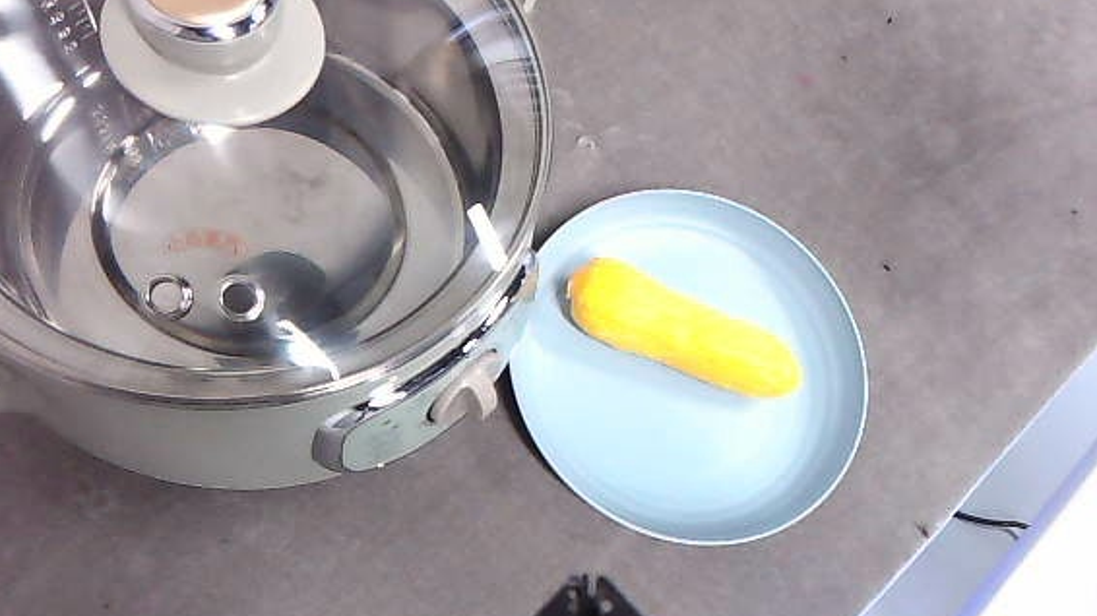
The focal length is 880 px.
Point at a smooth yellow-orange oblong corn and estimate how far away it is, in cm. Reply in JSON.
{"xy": [623, 307], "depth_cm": 46.3}
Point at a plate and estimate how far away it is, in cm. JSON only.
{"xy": [692, 462], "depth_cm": 47.6}
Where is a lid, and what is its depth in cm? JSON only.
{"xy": [167, 248], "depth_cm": 38.8}
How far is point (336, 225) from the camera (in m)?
0.39
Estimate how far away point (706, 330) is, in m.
0.47
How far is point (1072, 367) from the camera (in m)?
0.55
